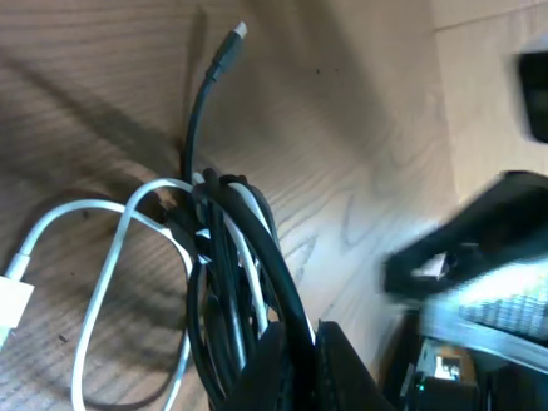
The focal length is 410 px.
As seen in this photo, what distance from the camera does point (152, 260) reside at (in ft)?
0.614

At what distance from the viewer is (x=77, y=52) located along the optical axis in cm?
16.1

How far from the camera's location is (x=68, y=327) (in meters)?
0.155

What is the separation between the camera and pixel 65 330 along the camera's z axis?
0.504 feet

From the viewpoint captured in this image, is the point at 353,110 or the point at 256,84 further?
the point at 353,110

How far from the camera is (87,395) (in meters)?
0.159

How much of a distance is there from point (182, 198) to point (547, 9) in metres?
0.757

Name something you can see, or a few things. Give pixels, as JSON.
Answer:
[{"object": "white cable", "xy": [108, 266]}]

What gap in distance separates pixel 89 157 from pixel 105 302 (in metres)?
0.058

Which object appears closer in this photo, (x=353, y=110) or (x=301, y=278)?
(x=301, y=278)

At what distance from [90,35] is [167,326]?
12.9cm

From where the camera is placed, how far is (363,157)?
0.411 metres

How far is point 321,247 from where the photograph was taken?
326mm

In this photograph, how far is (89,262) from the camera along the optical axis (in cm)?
16.2

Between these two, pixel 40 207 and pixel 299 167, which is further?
pixel 299 167

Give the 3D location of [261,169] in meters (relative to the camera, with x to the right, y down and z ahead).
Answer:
(-0.007, -0.023, 0.260)

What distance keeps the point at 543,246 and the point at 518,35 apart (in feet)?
2.355

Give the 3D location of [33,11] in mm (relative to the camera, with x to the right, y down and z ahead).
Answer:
(-85, -69, 147)
